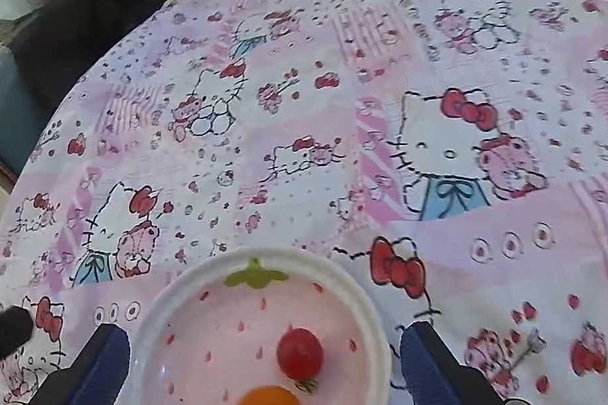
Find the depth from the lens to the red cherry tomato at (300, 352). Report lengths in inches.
~9.8 inches.
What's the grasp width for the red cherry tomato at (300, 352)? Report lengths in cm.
~3.4 centimetres.
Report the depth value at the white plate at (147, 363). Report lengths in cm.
~29.8 centimetres.
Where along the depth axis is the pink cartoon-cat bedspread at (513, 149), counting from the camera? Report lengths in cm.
~26.4 centimetres.
